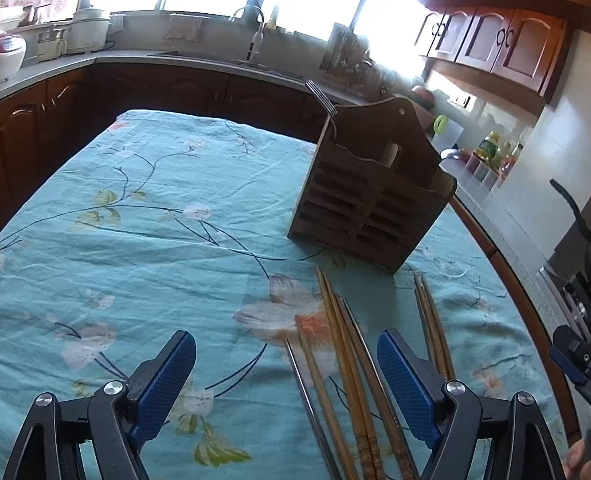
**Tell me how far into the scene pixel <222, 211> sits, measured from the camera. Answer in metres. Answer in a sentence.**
The camera sees pixel <222, 211> at a depth of 0.295m.

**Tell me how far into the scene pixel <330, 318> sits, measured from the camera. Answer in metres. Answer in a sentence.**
The camera sees pixel <330, 318> at a depth of 0.231m.

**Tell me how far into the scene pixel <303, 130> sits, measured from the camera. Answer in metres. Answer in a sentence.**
The camera sees pixel <303, 130> at a depth of 1.216m.

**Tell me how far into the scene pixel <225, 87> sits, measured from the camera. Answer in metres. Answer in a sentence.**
The camera sees pixel <225, 87> at a depth of 1.050m.

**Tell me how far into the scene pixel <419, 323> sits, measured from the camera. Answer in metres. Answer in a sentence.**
The camera sees pixel <419, 323> at a depth of 0.268m.

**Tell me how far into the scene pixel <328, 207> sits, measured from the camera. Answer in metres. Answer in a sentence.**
The camera sees pixel <328, 207> at a depth of 0.276m.

